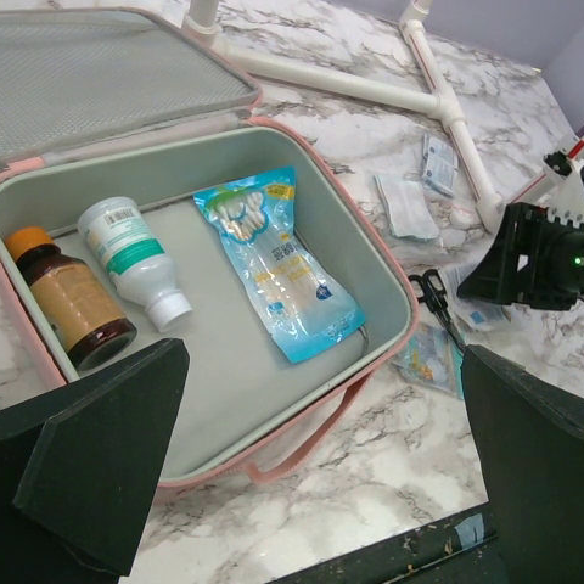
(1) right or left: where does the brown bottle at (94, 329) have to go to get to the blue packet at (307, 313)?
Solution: Right
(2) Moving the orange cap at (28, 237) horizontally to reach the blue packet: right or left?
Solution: Right
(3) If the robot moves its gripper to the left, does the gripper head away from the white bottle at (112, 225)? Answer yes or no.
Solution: No
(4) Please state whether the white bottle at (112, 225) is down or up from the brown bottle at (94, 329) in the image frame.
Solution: Up
